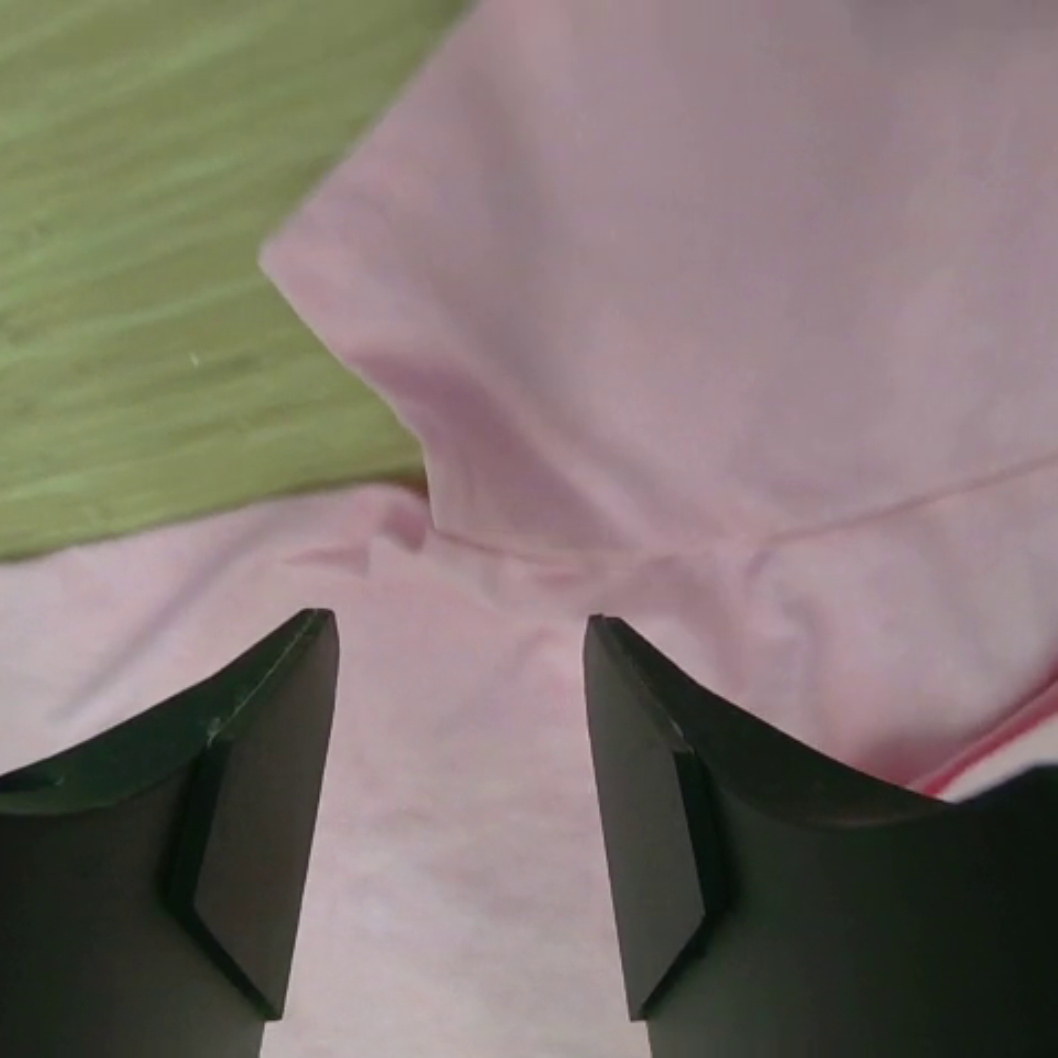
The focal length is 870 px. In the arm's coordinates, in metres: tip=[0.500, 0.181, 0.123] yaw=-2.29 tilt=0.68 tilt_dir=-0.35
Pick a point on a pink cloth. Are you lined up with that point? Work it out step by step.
Pink cloth: pixel (759, 309)
Going straight down, the gripper lands at: (561, 509)
Offset right in the image ≈ 0.049 m
Offset up in the image ≈ 0.055 m
Image right, in the arm's axes = (cos(yaw), sin(yaw)) = (cos(-2.29), sin(-2.29)) = (-0.659, -0.752)
Image up, in the arm's axes = (-sin(yaw), cos(yaw)) = (0.752, -0.659)
Move = offset right * image right + offset up * image up = 0.049 * (-0.659, -0.752) + 0.055 * (0.752, -0.659) = (0.009, -0.073) m
Goal = tip + move = (0.500, 0.181) + (0.009, -0.073) = (0.509, 0.108) m
Distance to move = sqrt(0.009^2 + (-0.073)^2) = 0.074 m
Lined up (within 0.02 m)? 0.074 >= 0.02, so no
